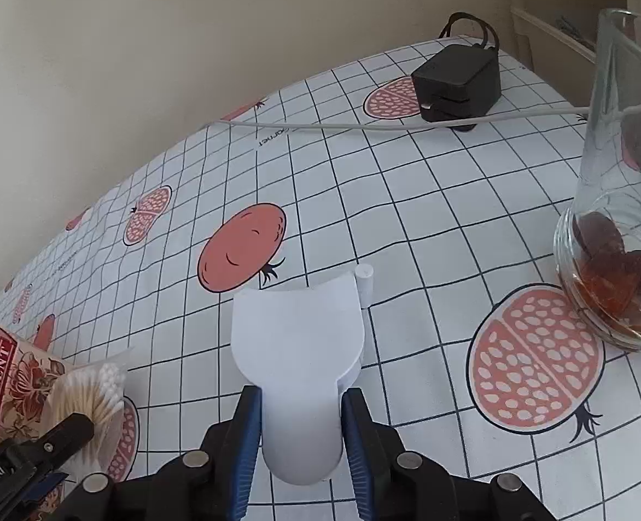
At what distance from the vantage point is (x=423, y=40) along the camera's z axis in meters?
0.337

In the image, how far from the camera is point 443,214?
0.565 feet

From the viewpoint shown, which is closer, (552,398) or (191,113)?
(552,398)

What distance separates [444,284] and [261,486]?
5.06 inches

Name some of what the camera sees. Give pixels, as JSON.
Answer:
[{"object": "pale cable", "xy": [347, 126]}, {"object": "small white cylinder", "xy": [364, 281]}]

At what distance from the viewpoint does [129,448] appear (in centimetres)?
16.4

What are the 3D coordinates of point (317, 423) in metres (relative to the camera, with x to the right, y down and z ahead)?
(0.000, 0.053, 0.101)

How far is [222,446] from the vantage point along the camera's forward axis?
2.98 inches

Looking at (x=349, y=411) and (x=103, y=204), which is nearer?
(x=349, y=411)

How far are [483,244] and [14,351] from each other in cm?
30.5

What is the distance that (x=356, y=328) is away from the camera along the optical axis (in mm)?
120

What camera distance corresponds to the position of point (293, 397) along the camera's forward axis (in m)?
0.106

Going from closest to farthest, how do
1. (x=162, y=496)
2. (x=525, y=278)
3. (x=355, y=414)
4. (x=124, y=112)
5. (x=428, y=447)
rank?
(x=162, y=496) → (x=355, y=414) → (x=428, y=447) → (x=525, y=278) → (x=124, y=112)

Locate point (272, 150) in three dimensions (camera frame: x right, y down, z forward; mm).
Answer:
(-38, -92, 265)

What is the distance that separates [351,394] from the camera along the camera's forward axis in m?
0.101

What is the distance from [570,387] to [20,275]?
736mm

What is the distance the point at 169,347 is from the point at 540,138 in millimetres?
278

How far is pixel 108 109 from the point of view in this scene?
348mm
